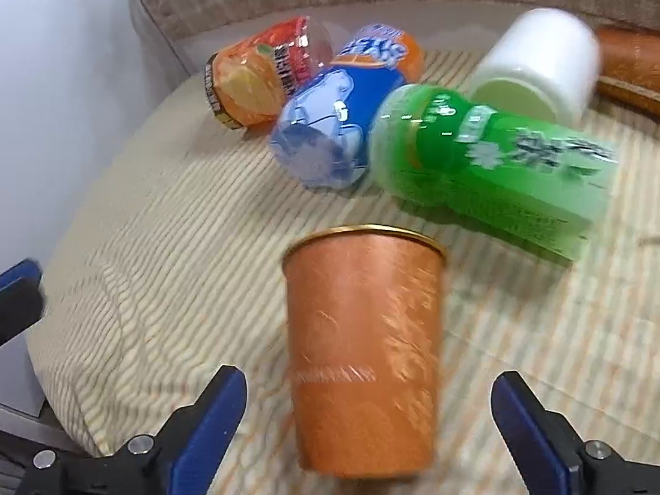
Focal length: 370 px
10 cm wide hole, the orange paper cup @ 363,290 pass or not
Yes
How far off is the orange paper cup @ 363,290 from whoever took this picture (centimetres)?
Around 12.0 cm
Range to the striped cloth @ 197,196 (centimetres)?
Around 28.2 cm
